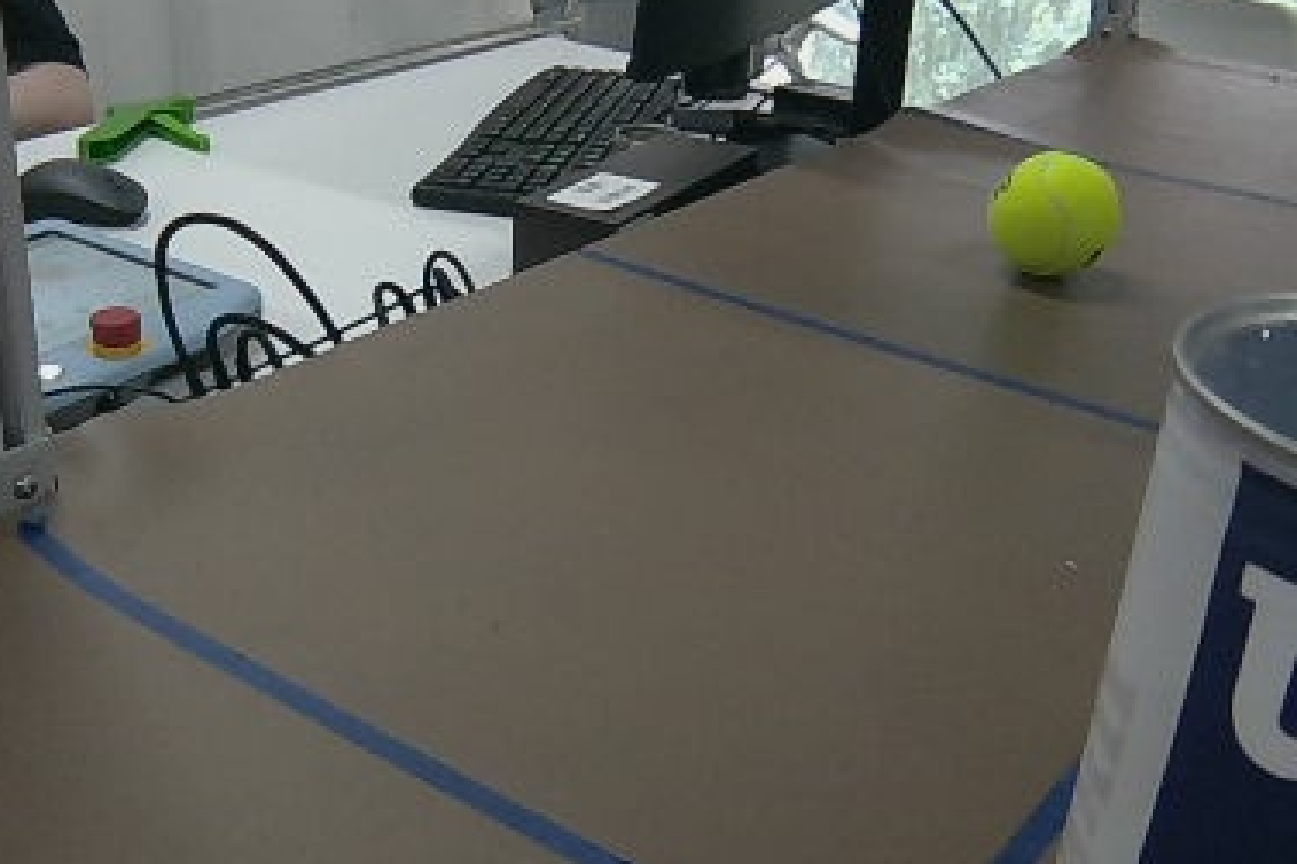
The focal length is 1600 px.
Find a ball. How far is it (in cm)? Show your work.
Pixel: (1057, 208)
Opposite edges: (1009, 259), (1099, 169)
Span in pixels = sqrt((1099 - 1009)^2 + (259 - 169)^2) = 127 px
Physical span ≈ 6.5 cm
Distance from the camera = focal length * physical span / span in pixels = 1600 * 6.5 / 127 = 81.9 cm
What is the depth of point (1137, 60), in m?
1.361
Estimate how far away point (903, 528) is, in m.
0.622
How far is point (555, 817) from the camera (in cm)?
46.3
